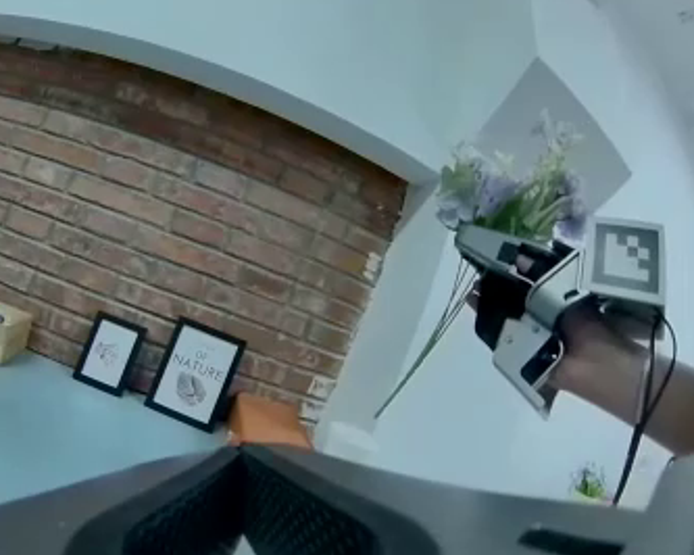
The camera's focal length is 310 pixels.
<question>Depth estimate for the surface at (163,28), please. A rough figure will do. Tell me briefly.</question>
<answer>The surface at (163,28) has a depth from the camera of 44 cm.</answer>
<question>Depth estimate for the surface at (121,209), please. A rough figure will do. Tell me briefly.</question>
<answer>The surface at (121,209) has a depth from the camera of 53 cm.</answer>
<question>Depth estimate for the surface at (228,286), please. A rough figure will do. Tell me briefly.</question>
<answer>The surface at (228,286) has a depth from the camera of 64 cm.</answer>
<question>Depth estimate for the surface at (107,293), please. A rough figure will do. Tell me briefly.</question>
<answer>The surface at (107,293) has a depth from the camera of 53 cm.</answer>
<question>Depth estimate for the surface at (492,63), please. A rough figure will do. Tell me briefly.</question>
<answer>The surface at (492,63) has a depth from the camera of 63 cm.</answer>
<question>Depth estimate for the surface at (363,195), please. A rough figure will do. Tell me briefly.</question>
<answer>The surface at (363,195) has a depth from the camera of 77 cm.</answer>
